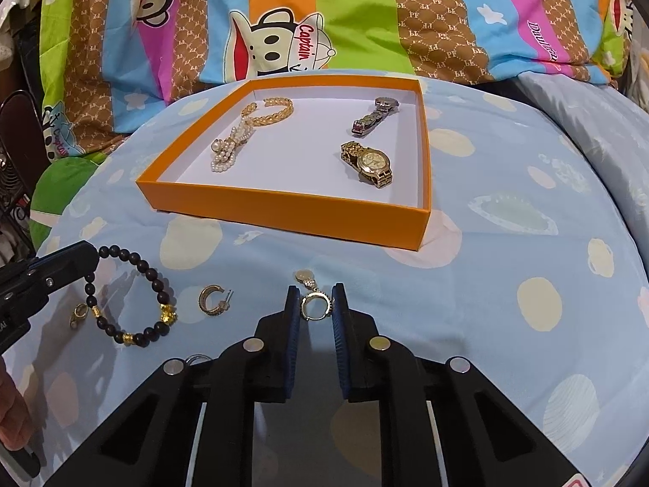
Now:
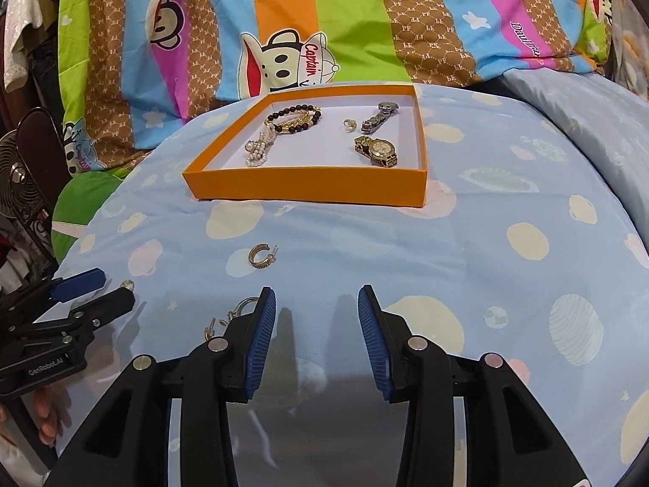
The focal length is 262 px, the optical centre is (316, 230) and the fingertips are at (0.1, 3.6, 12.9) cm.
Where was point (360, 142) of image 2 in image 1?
[347, 149]
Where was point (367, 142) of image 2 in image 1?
[357, 152]
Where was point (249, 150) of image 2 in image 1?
[216, 151]
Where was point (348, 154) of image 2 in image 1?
[333, 163]
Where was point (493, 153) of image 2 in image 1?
[508, 174]
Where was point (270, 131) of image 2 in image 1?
[245, 127]
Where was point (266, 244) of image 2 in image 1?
[219, 285]
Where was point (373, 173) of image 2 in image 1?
[358, 207]
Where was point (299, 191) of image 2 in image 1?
[266, 216]
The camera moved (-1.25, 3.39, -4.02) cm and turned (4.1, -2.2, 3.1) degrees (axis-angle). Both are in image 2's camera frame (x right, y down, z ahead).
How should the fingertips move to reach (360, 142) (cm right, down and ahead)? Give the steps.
Same point in image 1: (347, 149)
Lens distortion: too large to triangulate
Depth ~ 23.0 cm
Right of the camera ~ 4.0 cm
Down from the camera ~ -8.2 cm
From the fingertips = (right, down, depth) - fingertips = (4.0, -8.2, 23.0) - (0.1, 3.6, 12.9) = (3.9, -11.8, 10.1) cm
If I closed now, would that point be between the fingertips? no
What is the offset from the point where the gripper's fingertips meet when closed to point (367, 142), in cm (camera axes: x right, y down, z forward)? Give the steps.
Same point in image 1: (357, 152)
Lens distortion: too large to triangulate
Depth ~ 22.6 cm
Right of the camera ~ 4.7 cm
Down from the camera ~ -8.0 cm
From the fingertips = (right, down, depth) - fingertips = (4.7, -8.0, 22.6) - (0.1, 3.6, 12.9) = (4.6, -11.6, 9.7) cm
If I closed now, would that point be between the fingertips? no
